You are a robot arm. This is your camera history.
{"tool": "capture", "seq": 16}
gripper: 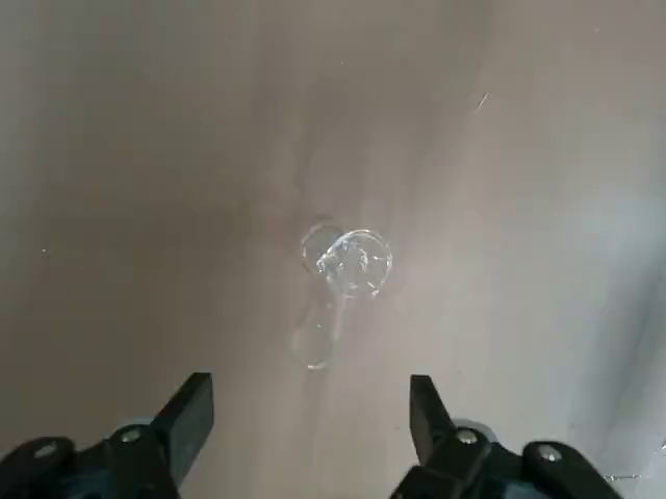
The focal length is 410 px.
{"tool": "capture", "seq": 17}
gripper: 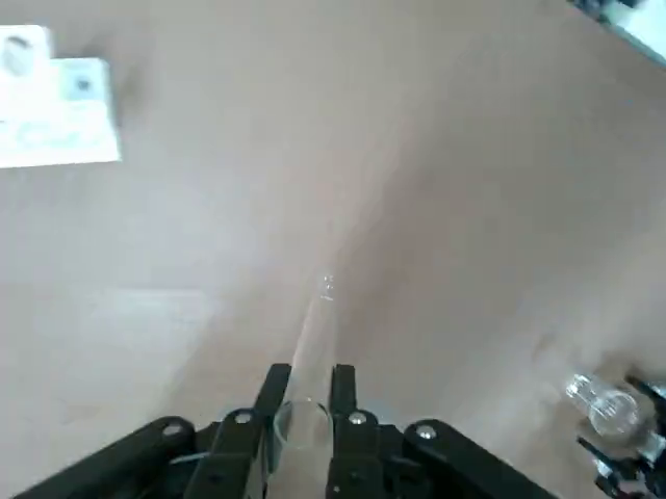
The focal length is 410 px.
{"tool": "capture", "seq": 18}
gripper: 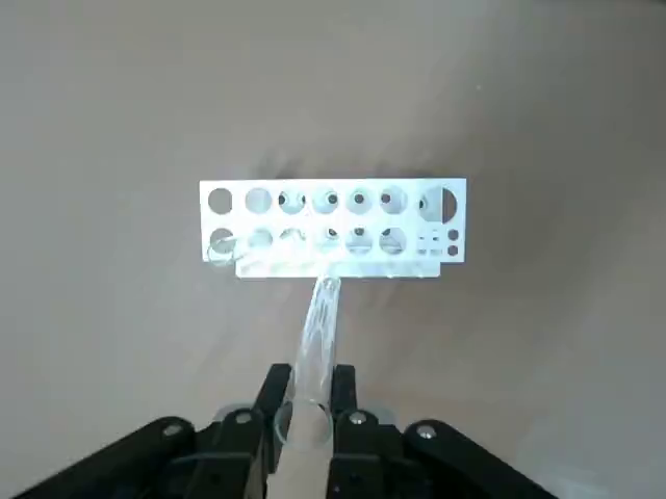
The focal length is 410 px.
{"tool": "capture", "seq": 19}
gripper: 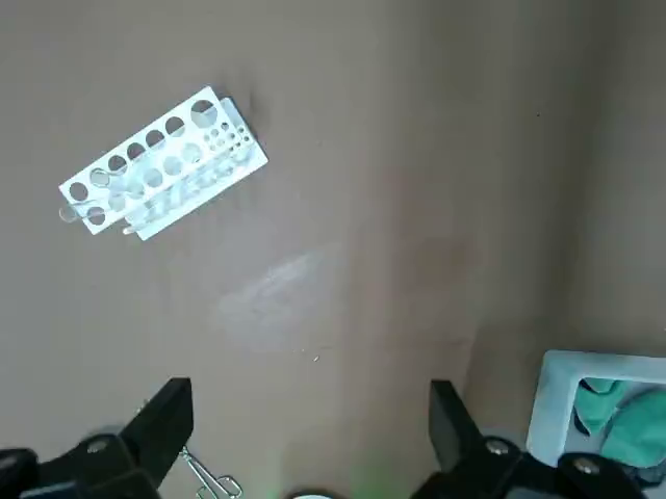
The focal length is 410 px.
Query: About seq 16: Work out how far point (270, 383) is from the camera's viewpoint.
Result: Roughly 326 millimetres from the viewpoint.
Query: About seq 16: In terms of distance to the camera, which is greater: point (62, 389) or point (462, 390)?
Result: Point (462, 390) lies farther out.
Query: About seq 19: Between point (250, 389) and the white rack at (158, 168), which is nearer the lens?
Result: The white rack at (158, 168) is in front.
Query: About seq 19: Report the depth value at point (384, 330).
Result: 624 millimetres, roughly.
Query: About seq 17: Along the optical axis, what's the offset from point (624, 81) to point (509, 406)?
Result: That's about 65 millimetres.
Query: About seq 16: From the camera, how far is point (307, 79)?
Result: Around 284 millimetres.
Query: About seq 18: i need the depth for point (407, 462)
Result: Looks like 105 millimetres.
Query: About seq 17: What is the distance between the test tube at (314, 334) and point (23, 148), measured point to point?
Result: Around 362 millimetres.
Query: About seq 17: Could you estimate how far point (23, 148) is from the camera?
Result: It's about 414 millimetres away.
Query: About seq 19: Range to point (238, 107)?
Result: I'd estimate 546 millimetres.
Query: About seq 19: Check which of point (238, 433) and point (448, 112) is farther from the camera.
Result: That would be point (238, 433).
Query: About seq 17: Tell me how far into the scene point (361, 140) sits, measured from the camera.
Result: Maybe 426 millimetres.
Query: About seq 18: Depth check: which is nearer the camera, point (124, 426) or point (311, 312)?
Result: Point (311, 312) is nearer the lens.
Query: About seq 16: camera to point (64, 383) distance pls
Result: About 266 millimetres.
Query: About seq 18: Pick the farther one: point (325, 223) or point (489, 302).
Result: Looks like point (489, 302).
